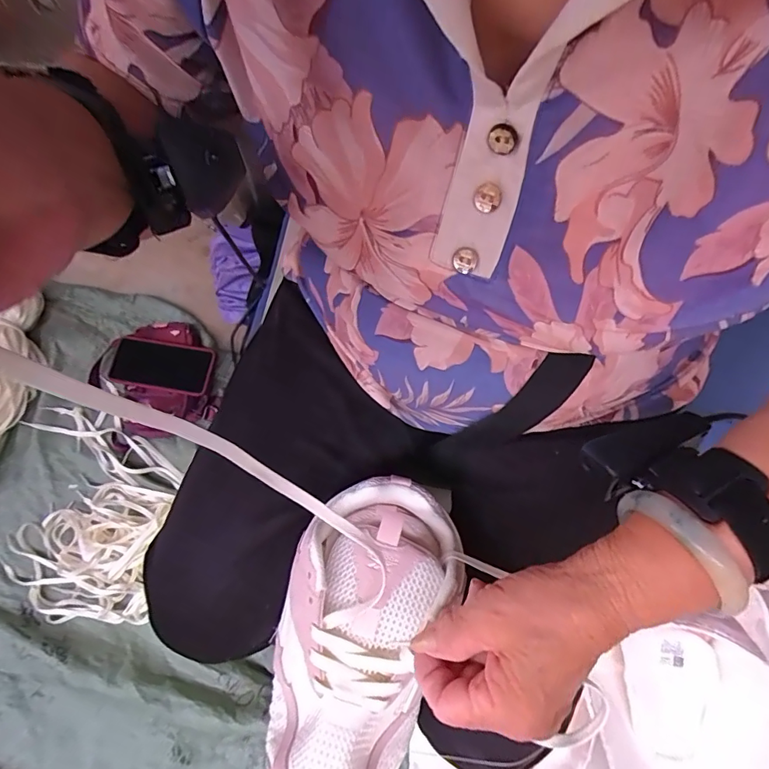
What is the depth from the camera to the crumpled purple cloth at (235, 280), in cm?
81.2
